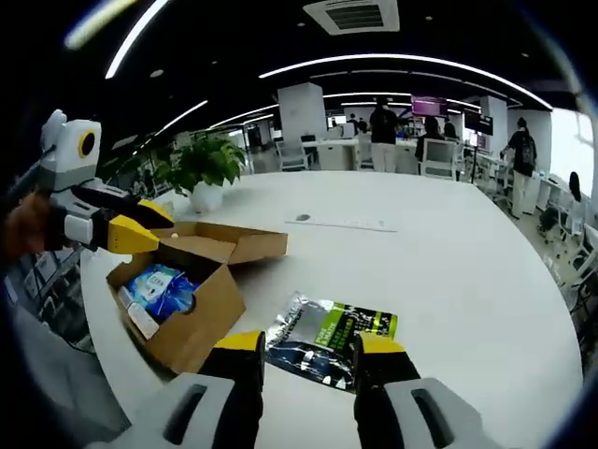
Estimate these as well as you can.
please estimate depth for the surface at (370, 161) 2.76 metres.
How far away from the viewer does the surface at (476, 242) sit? 0.34 metres.
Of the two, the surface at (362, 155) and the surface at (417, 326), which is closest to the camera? The surface at (417, 326).
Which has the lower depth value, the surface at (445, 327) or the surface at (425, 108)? The surface at (445, 327).
